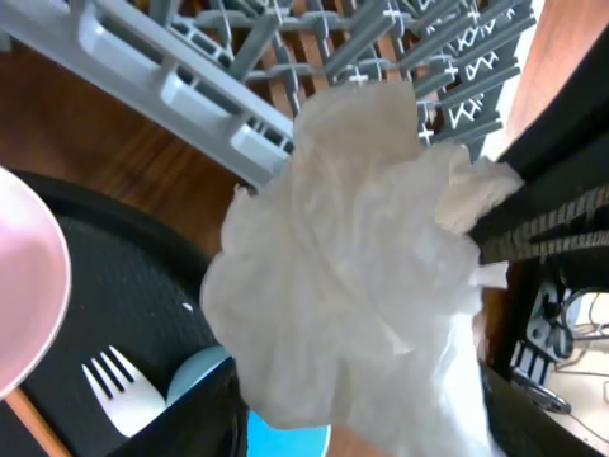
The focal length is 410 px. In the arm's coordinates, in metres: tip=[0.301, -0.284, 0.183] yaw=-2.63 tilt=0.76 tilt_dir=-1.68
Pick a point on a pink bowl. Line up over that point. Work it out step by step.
Pink bowl: pixel (5, 312)
Spot straight below the gripper: (350, 374)
Error right in the picture ~ -0.097 m
Error up in the picture ~ 0.005 m
Picture right, in the arm's axes = (cos(yaw), sin(yaw)) = (cos(-2.63), sin(-2.63)) = (-0.872, -0.490)
Picture up, in the arm's axes = (-sin(yaw), cos(yaw)) = (0.490, -0.872)
Move = error right * picture right + error up * picture up = -0.097 * (-0.872, -0.490) + 0.005 * (0.490, -0.872) = (0.087, 0.043) m
New position = tip + move = (0.301, -0.284) + (0.087, 0.043) = (0.388, -0.241) m
Distance to move = sqrt(0.087**2 + 0.043**2) = 0.097 m
Already lined up (within 0.02 m)? 0.097 >= 0.02, so no
